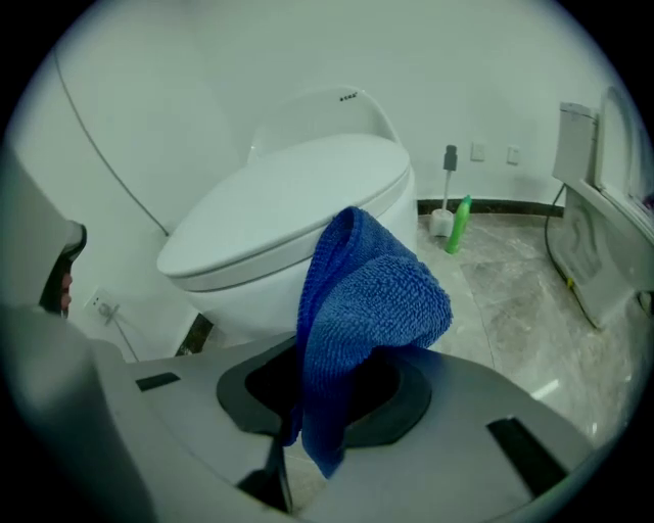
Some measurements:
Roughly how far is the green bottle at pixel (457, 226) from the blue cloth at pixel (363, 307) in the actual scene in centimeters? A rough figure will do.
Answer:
65 cm
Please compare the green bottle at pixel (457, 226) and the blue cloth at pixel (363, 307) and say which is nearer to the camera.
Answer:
the blue cloth
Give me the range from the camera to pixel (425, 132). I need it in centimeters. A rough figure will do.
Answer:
52 cm
